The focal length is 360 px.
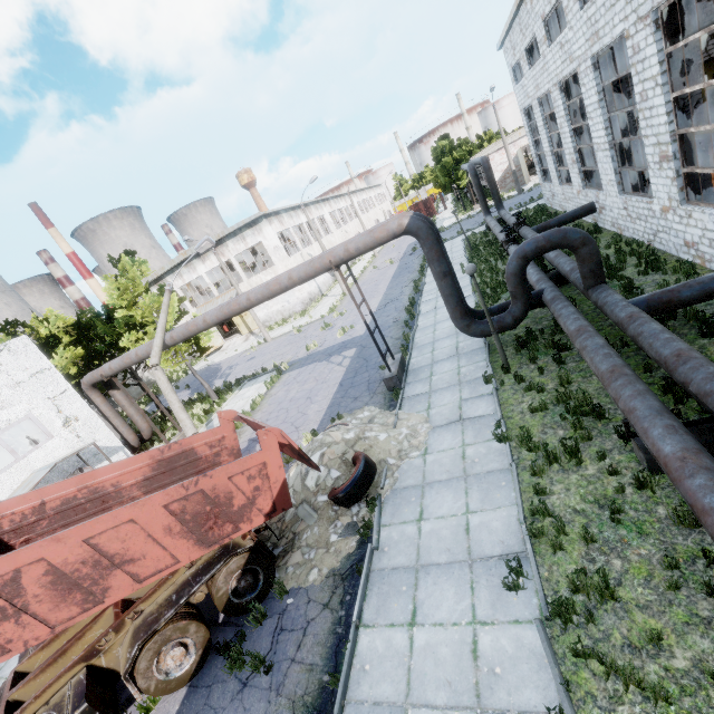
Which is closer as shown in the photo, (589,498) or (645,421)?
(645,421)

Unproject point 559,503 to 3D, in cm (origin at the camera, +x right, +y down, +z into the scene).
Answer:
(365, 265, 644)

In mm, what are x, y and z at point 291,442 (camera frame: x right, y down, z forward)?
(-1409, 1842, 7707)

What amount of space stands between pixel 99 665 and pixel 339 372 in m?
12.5

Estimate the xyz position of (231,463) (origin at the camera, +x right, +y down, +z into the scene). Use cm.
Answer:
(-243, 207, 693)

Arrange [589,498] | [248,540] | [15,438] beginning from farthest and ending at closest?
[15,438]
[248,540]
[589,498]

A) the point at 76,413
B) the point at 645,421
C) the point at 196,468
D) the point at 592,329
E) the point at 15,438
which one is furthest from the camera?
the point at 15,438

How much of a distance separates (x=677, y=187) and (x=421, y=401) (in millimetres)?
9974

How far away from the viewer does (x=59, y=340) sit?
66.8 ft

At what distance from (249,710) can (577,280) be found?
13014 mm

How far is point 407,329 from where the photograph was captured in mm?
18000

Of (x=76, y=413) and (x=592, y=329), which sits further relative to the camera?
(x=76, y=413)

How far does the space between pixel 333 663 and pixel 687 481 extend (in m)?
5.92

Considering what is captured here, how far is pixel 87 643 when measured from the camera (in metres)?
6.82

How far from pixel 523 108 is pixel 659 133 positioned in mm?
17745

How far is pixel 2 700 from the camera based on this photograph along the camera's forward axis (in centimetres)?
619

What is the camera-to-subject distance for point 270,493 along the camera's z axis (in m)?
7.43

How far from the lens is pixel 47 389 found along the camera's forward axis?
595 inches

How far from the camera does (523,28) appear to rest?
1880 cm

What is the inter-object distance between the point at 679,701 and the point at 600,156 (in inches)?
707

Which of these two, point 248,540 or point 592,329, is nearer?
point 248,540

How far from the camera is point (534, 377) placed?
991 centimetres

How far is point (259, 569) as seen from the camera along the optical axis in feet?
24.5
